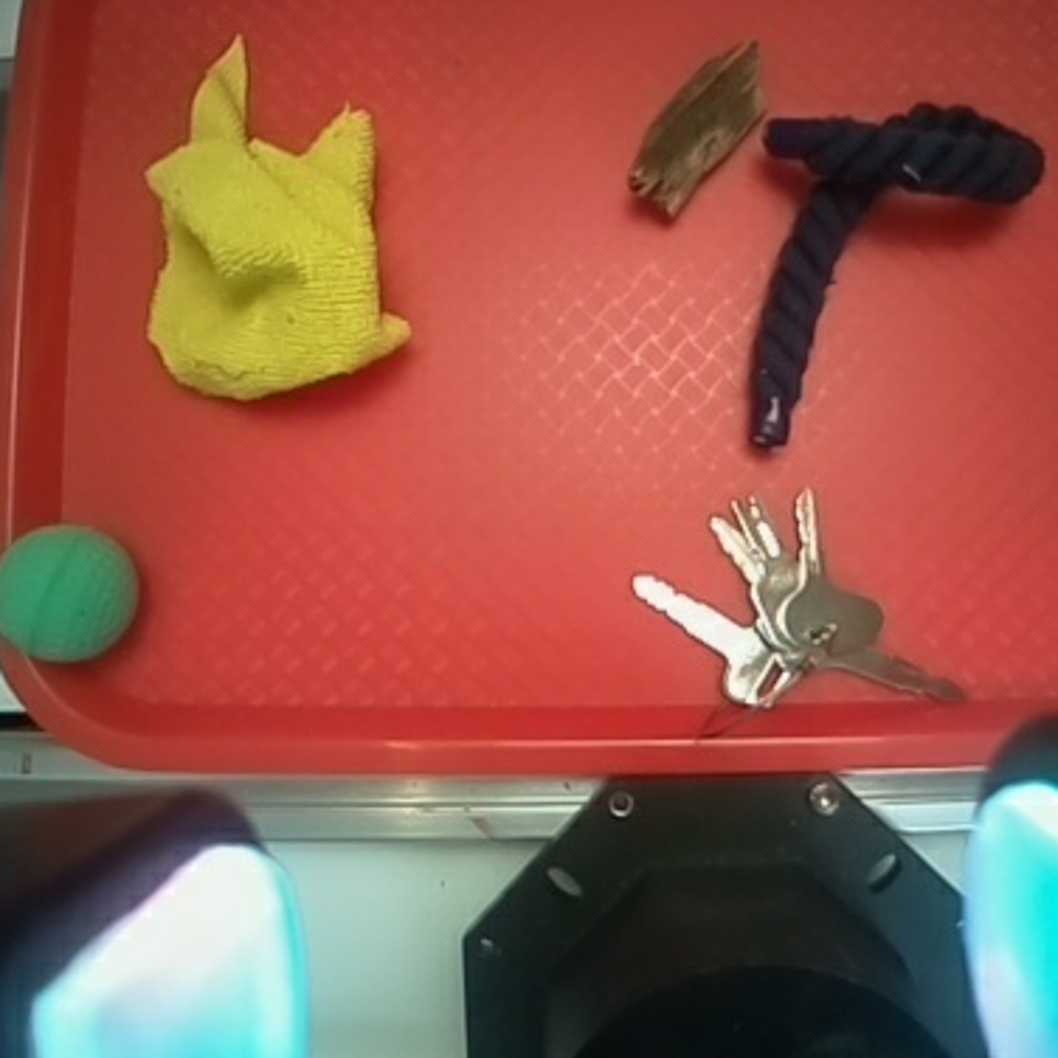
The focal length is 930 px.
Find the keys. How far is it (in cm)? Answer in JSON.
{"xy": [783, 606], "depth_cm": 27.8}
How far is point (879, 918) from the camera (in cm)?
25.7
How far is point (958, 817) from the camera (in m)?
0.276
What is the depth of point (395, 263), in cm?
28.7
